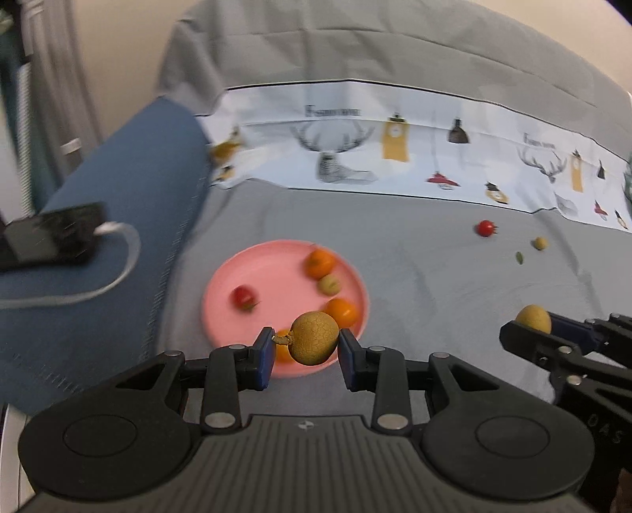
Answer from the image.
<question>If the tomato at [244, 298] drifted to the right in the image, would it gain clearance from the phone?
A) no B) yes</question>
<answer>B) yes</answer>
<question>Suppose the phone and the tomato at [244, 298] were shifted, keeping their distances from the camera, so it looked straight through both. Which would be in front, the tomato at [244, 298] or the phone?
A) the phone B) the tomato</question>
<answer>A) the phone</answer>
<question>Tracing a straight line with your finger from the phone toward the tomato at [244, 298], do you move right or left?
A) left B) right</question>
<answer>B) right</answer>
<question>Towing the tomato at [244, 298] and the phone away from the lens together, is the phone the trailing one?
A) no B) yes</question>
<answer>B) yes</answer>
